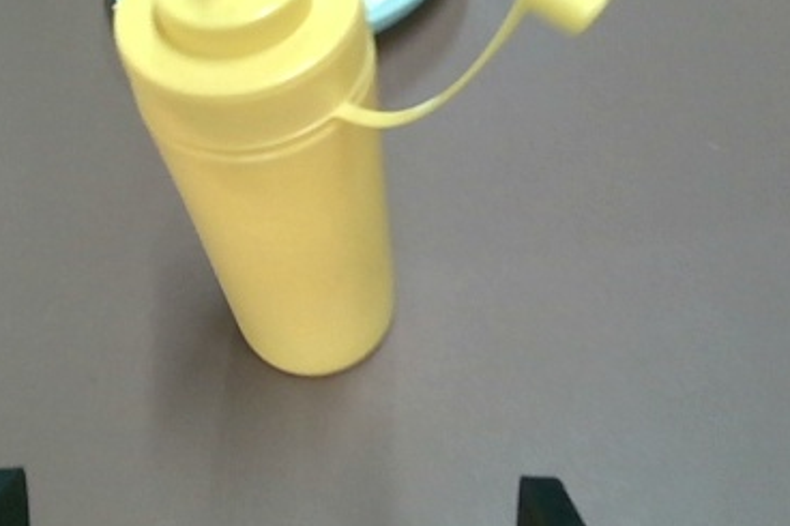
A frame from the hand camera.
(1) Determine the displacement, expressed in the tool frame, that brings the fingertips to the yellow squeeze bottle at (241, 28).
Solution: left 1.0 cm, up 9.3 cm, forward 2.9 cm
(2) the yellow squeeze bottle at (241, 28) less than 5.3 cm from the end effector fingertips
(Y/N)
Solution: N
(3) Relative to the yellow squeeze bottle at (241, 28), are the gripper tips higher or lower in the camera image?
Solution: lower
